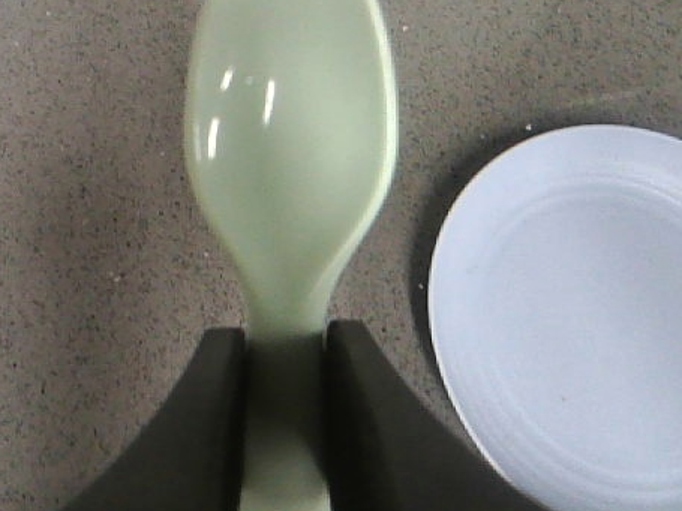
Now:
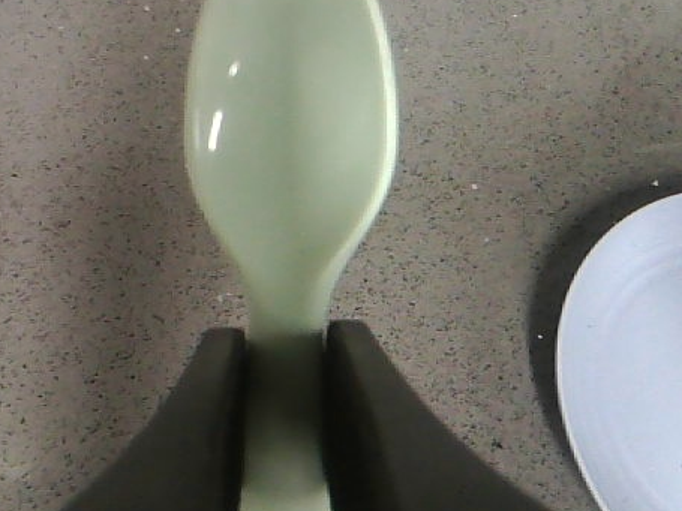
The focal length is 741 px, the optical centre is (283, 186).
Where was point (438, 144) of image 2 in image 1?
hidden
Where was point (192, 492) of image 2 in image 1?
on the gripper
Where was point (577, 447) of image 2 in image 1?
[453, 387]
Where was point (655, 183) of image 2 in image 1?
[529, 127]
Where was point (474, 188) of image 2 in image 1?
hidden
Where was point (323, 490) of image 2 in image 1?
moved
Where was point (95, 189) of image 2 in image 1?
out of view
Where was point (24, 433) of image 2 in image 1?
out of view
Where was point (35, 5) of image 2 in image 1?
out of view
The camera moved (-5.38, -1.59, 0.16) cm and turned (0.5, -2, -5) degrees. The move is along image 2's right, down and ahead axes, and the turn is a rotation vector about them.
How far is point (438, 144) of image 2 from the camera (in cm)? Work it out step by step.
Match in image 1: hidden, so can't triangulate
Depth ≈ 44.8 cm
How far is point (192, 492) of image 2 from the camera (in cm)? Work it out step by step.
Match in image 1: it moves with the camera, so can't triangulate
Depth ≈ 7.3 cm
